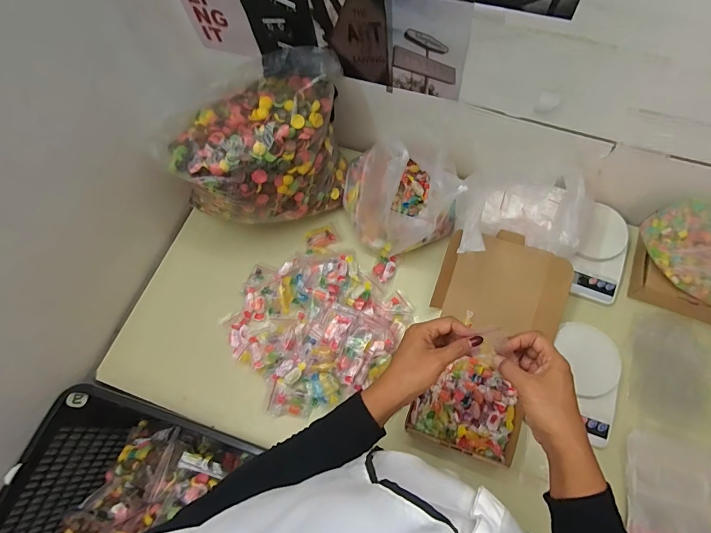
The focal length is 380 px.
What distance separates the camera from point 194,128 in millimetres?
637

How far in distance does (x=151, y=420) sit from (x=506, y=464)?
2.336ft

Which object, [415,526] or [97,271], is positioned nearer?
[415,526]

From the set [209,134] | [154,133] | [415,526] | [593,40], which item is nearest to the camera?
[415,526]

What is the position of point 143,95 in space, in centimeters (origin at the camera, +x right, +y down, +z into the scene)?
(-34.7, -28.4, 66.6)

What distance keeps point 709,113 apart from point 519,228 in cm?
29.3

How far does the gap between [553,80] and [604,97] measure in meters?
0.074

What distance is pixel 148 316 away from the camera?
0.770m

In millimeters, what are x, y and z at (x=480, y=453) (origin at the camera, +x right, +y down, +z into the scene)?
(197, 291, 571)

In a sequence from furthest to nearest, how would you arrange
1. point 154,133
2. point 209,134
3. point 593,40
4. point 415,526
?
point 154,133 > point 209,134 > point 593,40 > point 415,526

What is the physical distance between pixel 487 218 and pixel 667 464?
47.2 cm

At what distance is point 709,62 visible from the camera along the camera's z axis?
16.31 inches

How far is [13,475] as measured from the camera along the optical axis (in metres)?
0.630

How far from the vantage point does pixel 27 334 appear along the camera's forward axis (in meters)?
0.647

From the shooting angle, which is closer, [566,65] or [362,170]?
[566,65]

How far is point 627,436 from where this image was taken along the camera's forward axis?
0.556 meters

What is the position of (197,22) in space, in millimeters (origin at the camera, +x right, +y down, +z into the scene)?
(-265, -416, 680)

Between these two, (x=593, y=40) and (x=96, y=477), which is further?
(x=96, y=477)

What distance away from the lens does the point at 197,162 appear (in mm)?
606

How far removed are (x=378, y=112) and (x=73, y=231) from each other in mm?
574

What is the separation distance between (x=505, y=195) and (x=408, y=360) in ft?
1.443

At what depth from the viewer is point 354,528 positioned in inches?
10.26

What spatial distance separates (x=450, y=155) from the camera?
2.200 feet
